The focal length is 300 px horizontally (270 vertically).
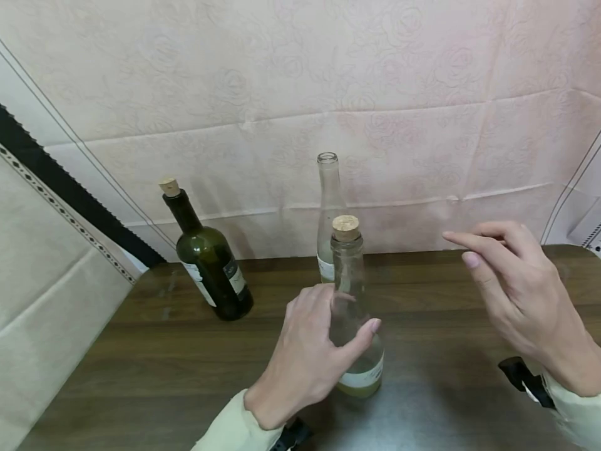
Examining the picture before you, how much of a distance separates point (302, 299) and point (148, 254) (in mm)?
501

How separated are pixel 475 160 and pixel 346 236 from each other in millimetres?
361

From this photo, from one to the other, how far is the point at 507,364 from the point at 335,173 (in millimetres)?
325

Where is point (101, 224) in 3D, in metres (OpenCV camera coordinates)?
(-0.380, -0.001, 0.626)

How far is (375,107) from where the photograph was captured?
412 mm

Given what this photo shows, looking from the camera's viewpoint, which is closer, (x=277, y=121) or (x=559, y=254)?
(x=277, y=121)

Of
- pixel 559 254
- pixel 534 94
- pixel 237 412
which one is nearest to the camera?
pixel 237 412

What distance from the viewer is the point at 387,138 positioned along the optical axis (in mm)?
441

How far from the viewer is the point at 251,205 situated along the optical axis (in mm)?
573

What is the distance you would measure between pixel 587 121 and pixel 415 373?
0.502 m

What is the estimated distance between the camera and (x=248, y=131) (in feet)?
1.508

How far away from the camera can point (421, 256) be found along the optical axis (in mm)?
631

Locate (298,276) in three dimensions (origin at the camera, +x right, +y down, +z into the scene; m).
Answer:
(-0.003, 0.123, 0.654)

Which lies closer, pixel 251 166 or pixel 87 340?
pixel 251 166

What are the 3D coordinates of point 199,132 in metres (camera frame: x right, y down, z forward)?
(-0.147, -0.153, 0.461)

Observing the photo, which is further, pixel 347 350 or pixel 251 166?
pixel 251 166

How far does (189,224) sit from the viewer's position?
463 millimetres

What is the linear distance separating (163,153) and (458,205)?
51.7cm

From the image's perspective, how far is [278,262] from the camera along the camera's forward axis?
69.4 centimetres

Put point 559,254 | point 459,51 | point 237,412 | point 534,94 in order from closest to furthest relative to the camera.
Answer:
1. point 237,412
2. point 459,51
3. point 534,94
4. point 559,254

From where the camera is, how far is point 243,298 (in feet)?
1.854

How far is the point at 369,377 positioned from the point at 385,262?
0.313 m

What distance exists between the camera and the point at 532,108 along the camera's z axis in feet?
1.347
